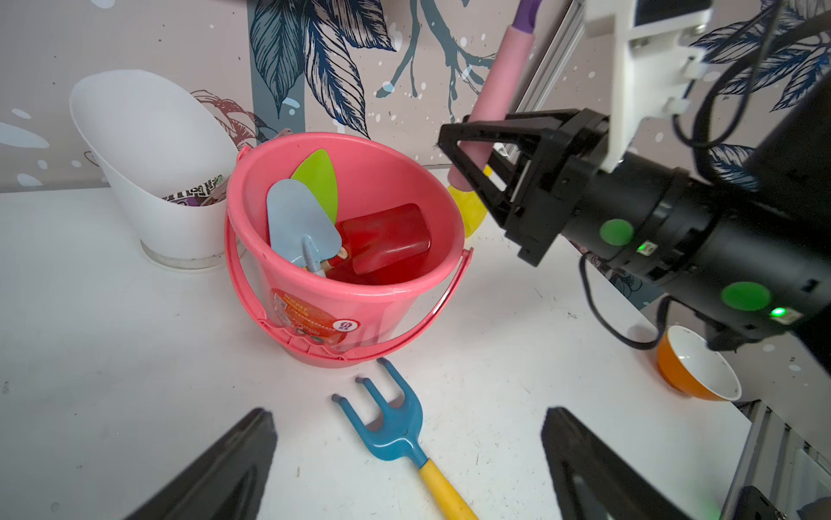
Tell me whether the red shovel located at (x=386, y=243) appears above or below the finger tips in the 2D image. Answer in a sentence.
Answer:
The red shovel located at (x=386, y=243) appears above the finger tips in the 2D image.
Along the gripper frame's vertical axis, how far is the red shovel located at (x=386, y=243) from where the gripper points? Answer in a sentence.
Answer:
Move the gripper 5.0 cm down.
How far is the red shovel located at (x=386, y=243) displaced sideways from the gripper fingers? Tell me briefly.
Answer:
Should be 2.7 cm left.
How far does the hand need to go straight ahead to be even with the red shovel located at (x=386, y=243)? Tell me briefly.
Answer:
Something like 23.4 cm.
